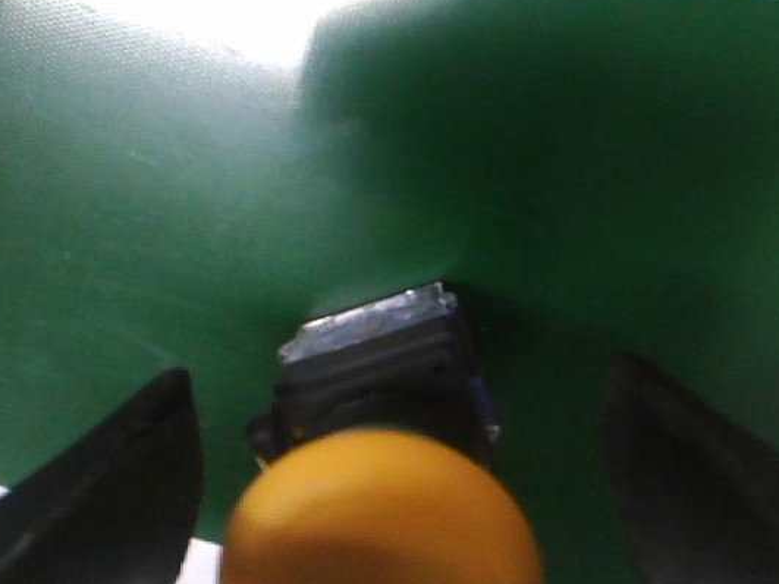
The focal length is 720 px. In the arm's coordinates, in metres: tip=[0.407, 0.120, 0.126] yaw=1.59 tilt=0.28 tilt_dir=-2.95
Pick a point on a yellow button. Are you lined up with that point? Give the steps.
Yellow button: at (364, 509)
Where the gripper would land: (408, 417)
Error right in the image ~ -0.004 m
Error up in the image ~ 0.001 m
Image right, in the arm's axes = (cos(yaw), sin(yaw)) = (cos(1.59), sin(1.59)) = (-0.019, 1.000)
Image up, in the arm's axes = (-sin(yaw), cos(yaw)) = (-1.000, -0.019)
Move = error right * image right + error up * image up = -0.004 * (-0.019, 1.000) + 0.001 * (-1.000, -0.019) = (-0.001, -0.004) m
Target = tip + move = (0.407, 0.120) + (-0.001, -0.004) = (0.406, 0.116) m
Length of the move = sqrt((-0.001)**2 + (-0.004)**2) = 0.004 m
Lined up (within 0.02 m)? 0.004 < 0.02, so yes
